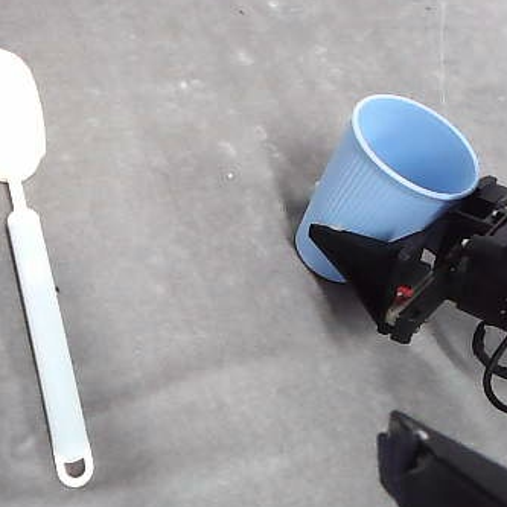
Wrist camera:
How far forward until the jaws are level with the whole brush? 247 millimeters
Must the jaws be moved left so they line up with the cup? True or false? false
